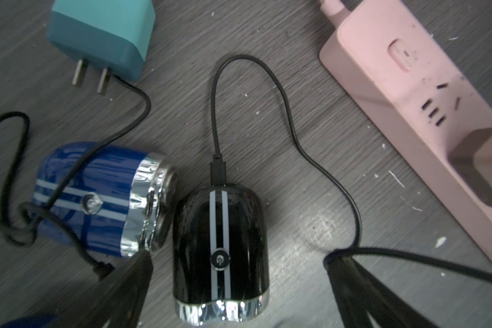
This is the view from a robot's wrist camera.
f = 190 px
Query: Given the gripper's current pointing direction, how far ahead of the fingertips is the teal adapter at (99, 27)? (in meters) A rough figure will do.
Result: About 0.05 m.
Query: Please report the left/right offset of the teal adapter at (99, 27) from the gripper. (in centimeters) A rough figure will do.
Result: 7 cm left.
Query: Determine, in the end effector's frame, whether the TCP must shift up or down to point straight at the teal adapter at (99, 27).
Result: Up.
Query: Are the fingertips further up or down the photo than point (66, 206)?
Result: Down.
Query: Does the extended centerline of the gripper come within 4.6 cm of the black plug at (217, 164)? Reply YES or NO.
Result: YES.
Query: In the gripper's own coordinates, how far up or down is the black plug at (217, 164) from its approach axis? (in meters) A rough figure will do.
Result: 0.03 m up.
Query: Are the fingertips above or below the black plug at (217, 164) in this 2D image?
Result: Below.
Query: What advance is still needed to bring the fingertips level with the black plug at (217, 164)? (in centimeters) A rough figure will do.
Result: About 3 cm.
